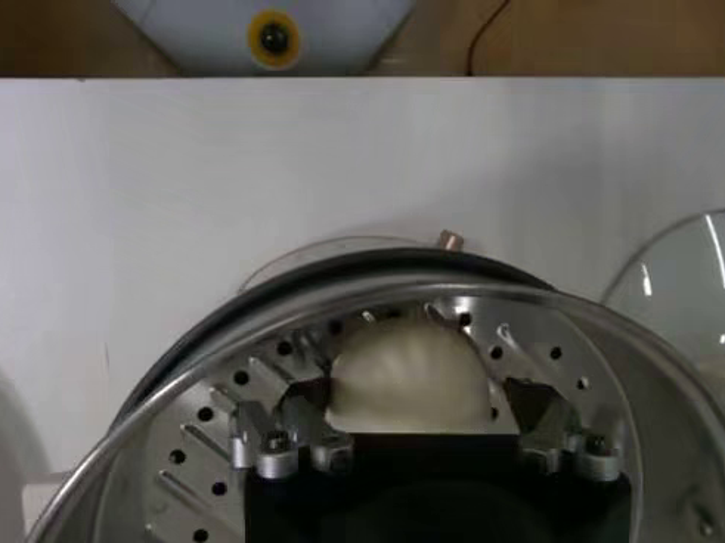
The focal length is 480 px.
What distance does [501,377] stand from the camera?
0.812 feet

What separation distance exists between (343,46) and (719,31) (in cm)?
104.7

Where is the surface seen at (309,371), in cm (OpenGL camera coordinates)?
(-2.7, -5.1, -25.0)

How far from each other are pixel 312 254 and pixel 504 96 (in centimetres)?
19.3

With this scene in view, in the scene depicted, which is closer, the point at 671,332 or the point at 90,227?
the point at 90,227

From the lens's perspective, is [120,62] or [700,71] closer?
[120,62]

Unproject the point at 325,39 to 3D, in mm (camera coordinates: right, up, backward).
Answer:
(-59, 381, -797)

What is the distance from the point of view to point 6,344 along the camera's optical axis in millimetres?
345

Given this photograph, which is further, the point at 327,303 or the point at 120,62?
the point at 120,62

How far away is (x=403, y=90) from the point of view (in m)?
0.359

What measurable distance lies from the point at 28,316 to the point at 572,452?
35.3cm

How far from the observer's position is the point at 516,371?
0.802 feet

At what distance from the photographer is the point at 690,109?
0.390m

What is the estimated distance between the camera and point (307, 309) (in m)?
0.171

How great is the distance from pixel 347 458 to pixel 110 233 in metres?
0.271

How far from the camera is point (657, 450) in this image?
0.750ft

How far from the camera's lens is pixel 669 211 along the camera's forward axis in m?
0.401
